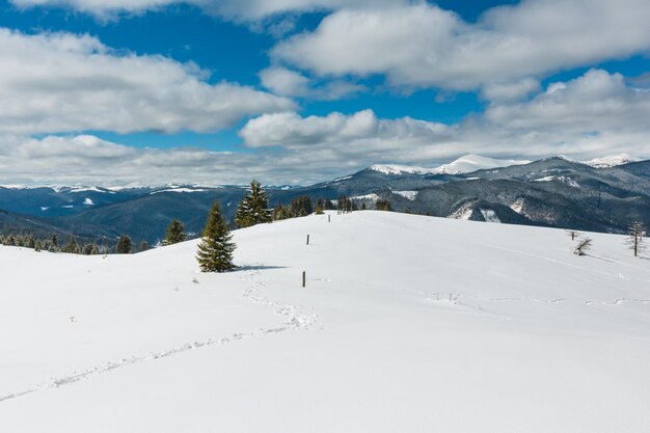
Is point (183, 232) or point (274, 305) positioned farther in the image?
point (183, 232)

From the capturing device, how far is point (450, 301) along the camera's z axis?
21.8 m

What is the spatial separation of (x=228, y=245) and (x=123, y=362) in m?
20.1

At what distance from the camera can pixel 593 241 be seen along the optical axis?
62.9 m

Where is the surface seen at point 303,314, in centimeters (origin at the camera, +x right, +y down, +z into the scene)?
(-86, 395, 1529)

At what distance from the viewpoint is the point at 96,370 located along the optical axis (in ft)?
32.6

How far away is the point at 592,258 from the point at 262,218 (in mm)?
52393

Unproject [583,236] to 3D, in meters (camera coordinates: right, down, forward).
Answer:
(42.66, 3.26, 62.53)

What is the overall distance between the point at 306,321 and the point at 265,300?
16.2 ft

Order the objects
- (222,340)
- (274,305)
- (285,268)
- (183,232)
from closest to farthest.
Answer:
(222,340) → (274,305) → (285,268) → (183,232)

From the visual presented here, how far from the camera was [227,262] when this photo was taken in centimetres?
3014

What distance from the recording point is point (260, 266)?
103 feet

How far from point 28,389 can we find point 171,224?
67.8 meters

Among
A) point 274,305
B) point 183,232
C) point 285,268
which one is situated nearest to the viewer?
point 274,305

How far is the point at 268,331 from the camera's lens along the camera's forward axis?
12.9 m

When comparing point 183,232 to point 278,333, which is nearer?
point 278,333

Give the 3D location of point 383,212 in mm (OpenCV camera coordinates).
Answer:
(11528, -816, 74312)

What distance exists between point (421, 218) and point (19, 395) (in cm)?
6805

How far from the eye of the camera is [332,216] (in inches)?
2579

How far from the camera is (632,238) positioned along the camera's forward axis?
60.7m

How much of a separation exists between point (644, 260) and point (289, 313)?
189 feet

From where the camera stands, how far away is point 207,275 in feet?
91.9

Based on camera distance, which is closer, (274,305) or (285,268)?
(274,305)
